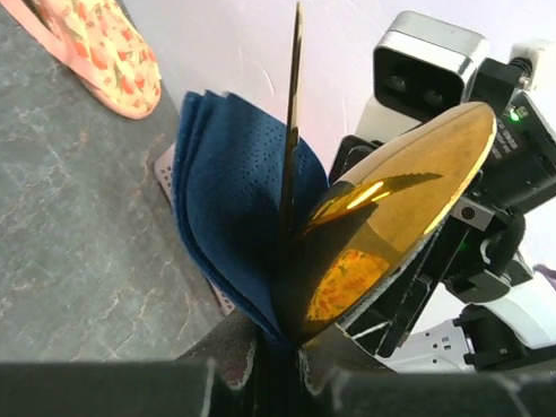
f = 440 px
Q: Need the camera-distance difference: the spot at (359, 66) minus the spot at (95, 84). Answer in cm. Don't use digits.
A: Seventeen centimetres.
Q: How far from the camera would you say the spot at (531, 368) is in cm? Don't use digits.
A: Forty-eight centimetres.
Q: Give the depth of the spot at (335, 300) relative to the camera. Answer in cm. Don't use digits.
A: Nine centimetres.
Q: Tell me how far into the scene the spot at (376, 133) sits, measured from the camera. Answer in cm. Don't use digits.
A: Twenty-four centimetres.
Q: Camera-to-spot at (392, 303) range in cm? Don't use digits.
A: Twenty-two centimetres.
